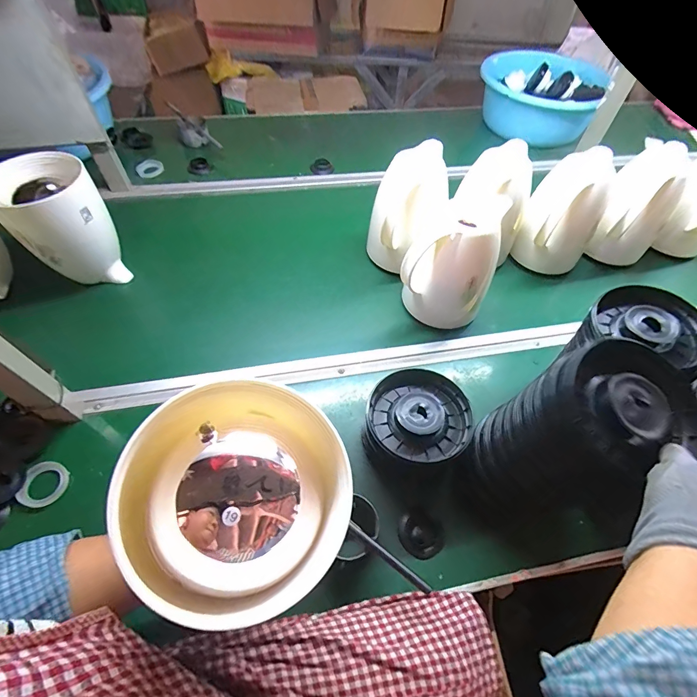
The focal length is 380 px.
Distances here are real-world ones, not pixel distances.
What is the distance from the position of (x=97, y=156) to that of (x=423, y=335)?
0.701 meters

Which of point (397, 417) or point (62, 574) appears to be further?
point (397, 417)

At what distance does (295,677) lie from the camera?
36.1 centimetres

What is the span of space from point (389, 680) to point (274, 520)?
9.05 inches

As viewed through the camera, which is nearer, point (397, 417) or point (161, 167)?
point (397, 417)

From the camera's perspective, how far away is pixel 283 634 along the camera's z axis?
15.36 inches

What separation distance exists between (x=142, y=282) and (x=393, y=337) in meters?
0.470

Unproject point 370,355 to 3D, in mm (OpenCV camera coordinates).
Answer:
(39, 13, 648)

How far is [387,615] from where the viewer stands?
0.420 m

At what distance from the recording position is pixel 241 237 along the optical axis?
0.761 m

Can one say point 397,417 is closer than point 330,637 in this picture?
No

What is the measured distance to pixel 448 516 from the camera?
0.521 meters

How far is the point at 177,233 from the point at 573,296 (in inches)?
31.84

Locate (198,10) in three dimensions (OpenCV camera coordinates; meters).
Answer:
(-0.685, -1.556, 1.769)

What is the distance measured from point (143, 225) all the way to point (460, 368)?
0.646m

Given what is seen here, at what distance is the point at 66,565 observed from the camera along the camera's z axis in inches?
13.30

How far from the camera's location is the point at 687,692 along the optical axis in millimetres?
181

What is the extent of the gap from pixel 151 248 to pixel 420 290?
0.503m

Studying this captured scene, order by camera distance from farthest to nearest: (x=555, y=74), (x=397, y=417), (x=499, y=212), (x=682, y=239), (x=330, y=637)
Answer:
(x=555, y=74)
(x=682, y=239)
(x=499, y=212)
(x=397, y=417)
(x=330, y=637)

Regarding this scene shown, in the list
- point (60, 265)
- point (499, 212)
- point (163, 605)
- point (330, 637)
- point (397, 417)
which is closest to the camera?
point (163, 605)

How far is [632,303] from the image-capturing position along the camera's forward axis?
1.685 ft

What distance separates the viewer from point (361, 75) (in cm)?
206.3

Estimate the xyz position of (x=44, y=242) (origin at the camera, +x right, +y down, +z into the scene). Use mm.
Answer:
(-468, -164, 596)
